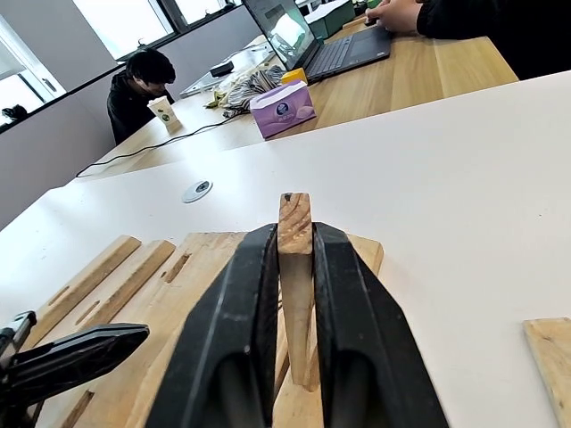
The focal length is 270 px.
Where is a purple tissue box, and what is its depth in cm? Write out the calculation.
Position in the image: (280, 109)
Endpoints: (255, 119), (308, 96)
Size in the image = sqrt((308 - 255)^2 + (119 - 96)^2) = 58 px
Real size: about 11.5 cm
Distance from the camera = focal length * real size / size in the image = 270 * 11.5 / 58 = 53.5 cm
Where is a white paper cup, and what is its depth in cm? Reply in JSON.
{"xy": [159, 106], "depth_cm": 99.4}
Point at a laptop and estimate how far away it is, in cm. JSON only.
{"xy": [278, 18], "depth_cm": 77.7}
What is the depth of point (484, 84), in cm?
41.2
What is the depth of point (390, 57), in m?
0.642
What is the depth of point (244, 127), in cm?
69.0
